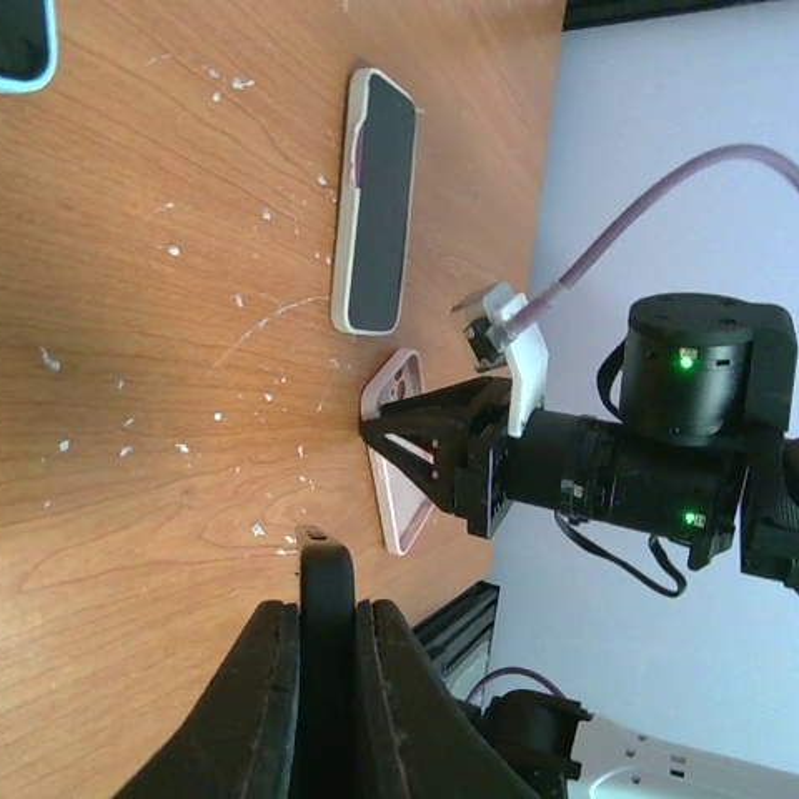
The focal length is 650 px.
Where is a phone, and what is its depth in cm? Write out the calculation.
Pixel: (382, 115)
Edges: (364, 333), (385, 75)
Apparent size = √((385 - 364)² + (333 - 75)²) = 259 px
Real size ≈ 15.0 cm
Depth = focal length × real size / apparent size = 650 × 15.0 / 259 = 37.6 cm
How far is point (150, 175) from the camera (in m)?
0.252
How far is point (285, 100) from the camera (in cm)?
32.0
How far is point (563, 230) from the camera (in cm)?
79.7
